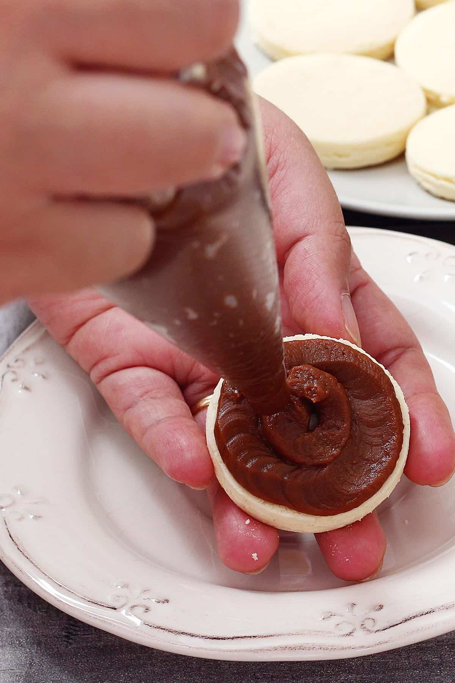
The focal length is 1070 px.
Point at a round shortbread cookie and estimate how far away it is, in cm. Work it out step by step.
Position in the image: (288, 513)
Endpoints: (222, 486), (407, 456)
Apparent size = √((407 − 222)² + (486 − 456)²) = 187 px
Physical size ≈ 5.3 cm
Depth = focal length × physical size ÷ apparent size = 1070 × 5.3 ÷ 187 = 30.3 cm
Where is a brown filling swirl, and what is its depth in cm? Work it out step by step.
Position in the image: (316, 431)
Endpoints: (231, 472), (393, 392)
Apparent size = √((393 − 231)² + (472 − 392)²) = 181 px
Physical size ≈ 5.2 cm
Depth = focal length × physical size ÷ apparent size = 1070 × 5.2 ÷ 181 = 30.7 cm
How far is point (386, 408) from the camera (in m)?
0.309
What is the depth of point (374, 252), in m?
0.402
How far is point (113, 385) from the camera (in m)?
0.357
